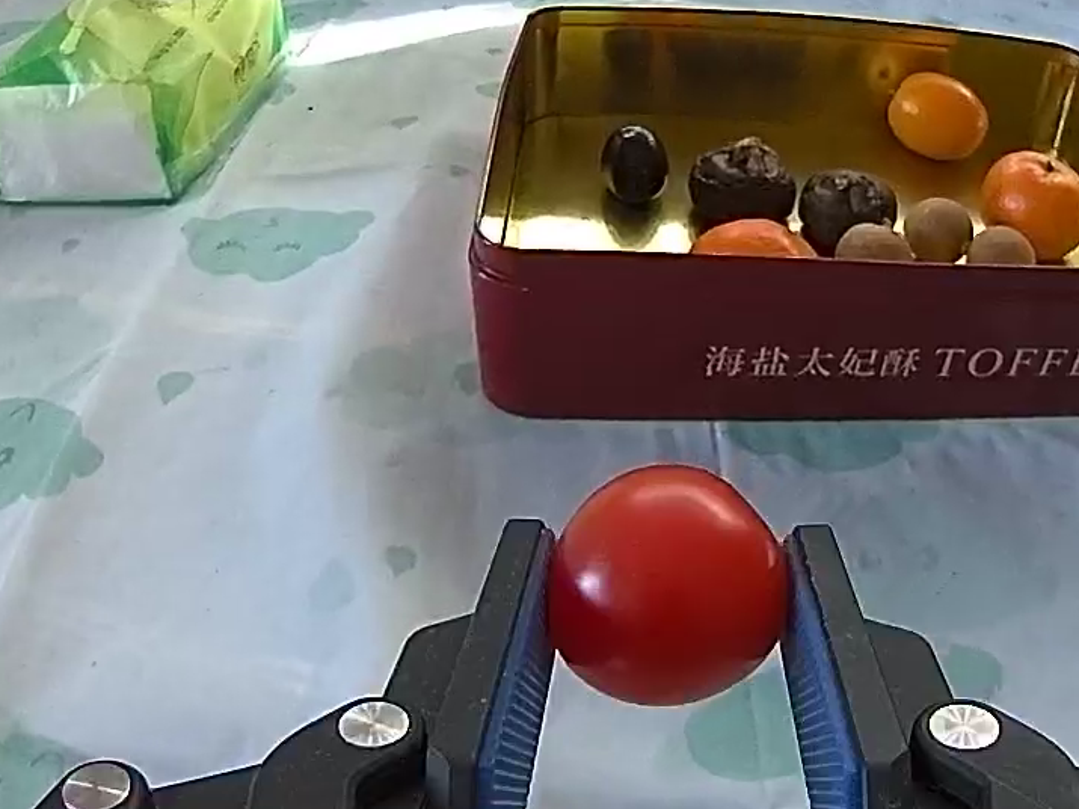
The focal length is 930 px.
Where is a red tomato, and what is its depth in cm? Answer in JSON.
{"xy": [663, 568], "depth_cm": 10.5}
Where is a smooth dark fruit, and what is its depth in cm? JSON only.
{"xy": [630, 160], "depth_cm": 31.9}
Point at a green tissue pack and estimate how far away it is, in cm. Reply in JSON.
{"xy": [160, 58], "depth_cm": 30.8}
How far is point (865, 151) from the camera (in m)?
0.373
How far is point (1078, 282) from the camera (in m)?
0.223
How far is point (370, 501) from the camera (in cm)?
21.3
